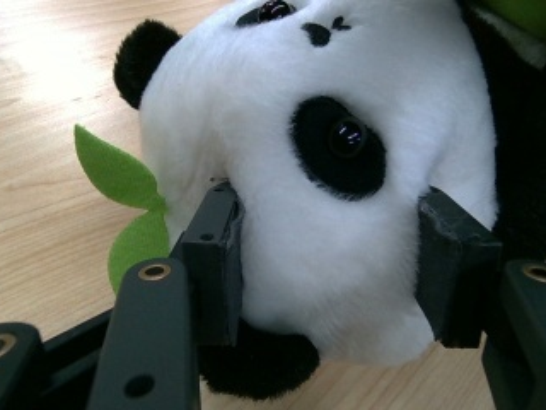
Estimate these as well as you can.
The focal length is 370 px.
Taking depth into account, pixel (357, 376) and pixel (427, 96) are 11 cm apart.
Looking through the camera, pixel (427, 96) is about 9 cm away.
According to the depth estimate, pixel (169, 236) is 13 cm from the camera.
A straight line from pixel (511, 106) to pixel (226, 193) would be 9 cm long.
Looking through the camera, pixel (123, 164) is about 12 cm away.
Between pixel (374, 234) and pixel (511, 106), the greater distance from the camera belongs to pixel (511, 106).
